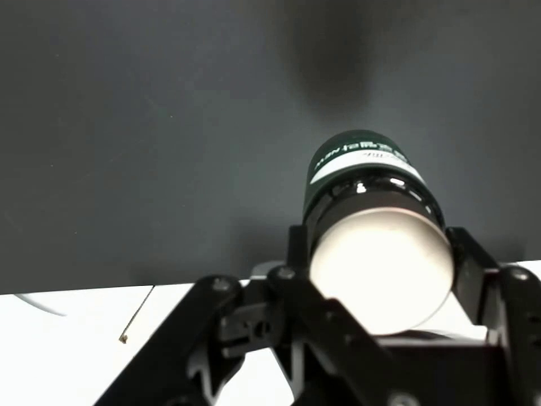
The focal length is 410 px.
Checking the bottle located at [366, 162] against pixel [97, 312], the farther from the camera turns out to be pixel [97, 312].
The distance of pixel [91, 301] from the bottle located at [366, 162] is about 44.1 centimeters.
The actual distance between pixel [497, 233] and pixel [97, 312] is close to 47.1 centimeters.
